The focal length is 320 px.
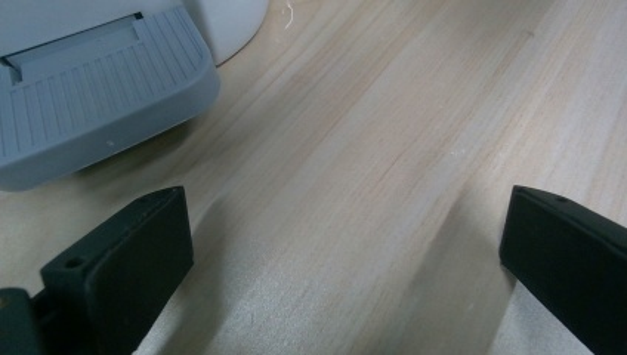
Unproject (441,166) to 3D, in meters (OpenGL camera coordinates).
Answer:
(0.045, 0.004, -0.112)

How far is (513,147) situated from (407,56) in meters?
0.056

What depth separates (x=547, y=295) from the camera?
0.072 meters

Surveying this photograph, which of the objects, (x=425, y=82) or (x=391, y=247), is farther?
(x=425, y=82)

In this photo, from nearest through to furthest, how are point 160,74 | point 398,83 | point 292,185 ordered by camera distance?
point 160,74, point 292,185, point 398,83

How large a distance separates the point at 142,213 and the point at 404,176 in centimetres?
8.0

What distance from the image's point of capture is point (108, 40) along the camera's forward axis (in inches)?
3.81

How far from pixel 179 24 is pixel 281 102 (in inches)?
1.70

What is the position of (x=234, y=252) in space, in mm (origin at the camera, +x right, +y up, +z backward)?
(-24, -23, -99)

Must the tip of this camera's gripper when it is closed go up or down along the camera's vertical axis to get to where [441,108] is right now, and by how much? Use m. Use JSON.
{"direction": "up", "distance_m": 0.034}

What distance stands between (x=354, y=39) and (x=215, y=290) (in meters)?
0.115

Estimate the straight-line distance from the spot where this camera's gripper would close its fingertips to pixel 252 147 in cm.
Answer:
3.7

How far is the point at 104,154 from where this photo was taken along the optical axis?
0.087 metres

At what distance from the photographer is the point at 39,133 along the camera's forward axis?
80 millimetres

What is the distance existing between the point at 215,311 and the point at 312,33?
0.118 meters

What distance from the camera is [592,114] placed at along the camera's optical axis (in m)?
0.123

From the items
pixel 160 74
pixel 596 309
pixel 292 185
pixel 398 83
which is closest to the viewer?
pixel 596 309

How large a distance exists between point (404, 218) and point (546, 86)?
0.086m

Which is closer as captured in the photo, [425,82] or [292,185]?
[292,185]

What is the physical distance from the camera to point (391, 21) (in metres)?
0.146

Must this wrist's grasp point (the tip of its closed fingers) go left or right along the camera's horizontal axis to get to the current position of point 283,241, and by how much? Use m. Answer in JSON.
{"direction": "left", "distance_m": 0.019}

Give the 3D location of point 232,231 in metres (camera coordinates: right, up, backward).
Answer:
(-0.026, -0.017, -0.102)

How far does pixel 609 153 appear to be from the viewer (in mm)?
115

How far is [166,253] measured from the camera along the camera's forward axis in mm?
72

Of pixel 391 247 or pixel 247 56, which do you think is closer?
pixel 391 247

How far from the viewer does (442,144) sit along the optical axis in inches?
4.58

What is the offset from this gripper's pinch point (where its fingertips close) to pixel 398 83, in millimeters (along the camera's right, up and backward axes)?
(25, 45, -16)
